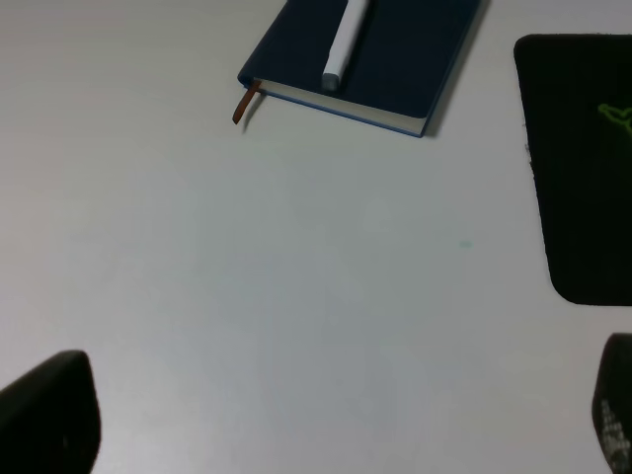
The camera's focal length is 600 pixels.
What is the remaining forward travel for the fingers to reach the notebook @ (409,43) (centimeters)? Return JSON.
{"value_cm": 40.3}
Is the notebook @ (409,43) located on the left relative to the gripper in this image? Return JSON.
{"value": false}
